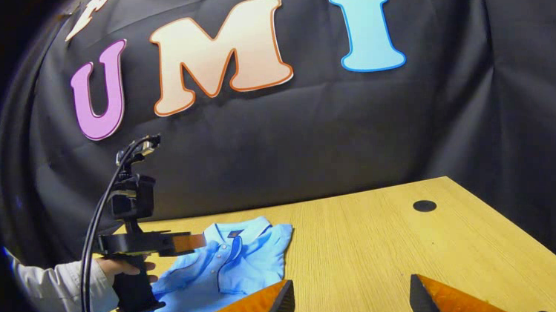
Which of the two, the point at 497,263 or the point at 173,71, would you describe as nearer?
the point at 497,263

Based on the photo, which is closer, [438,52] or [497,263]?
[497,263]

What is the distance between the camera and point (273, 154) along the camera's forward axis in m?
0.584

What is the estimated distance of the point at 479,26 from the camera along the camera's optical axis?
43.1cm

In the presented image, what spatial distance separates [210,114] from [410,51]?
52.9cm

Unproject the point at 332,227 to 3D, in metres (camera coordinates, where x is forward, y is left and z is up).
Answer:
(0.445, -0.104, -0.162)

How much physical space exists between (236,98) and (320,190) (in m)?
0.339

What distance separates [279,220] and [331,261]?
0.690 feet

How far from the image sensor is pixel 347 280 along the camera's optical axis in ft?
0.941

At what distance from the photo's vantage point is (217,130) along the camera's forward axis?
575mm

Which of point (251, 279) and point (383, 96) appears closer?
point (251, 279)

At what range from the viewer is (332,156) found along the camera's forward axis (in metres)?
0.572

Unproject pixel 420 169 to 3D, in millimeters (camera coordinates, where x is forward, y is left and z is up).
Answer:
(569, -391, -36)

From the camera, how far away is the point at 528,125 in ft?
1.286

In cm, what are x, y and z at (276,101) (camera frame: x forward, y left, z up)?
(54.6, 0.9, 14.5)

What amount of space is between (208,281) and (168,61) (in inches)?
22.33

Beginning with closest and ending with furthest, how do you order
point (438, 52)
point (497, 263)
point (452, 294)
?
1. point (452, 294)
2. point (497, 263)
3. point (438, 52)

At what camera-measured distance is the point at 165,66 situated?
1.730 ft

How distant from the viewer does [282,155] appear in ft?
1.913

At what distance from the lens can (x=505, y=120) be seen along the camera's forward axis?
0.475 metres

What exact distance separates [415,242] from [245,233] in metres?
0.353

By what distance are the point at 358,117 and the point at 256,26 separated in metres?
0.372

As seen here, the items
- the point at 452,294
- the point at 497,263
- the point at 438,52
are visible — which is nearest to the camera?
the point at 452,294
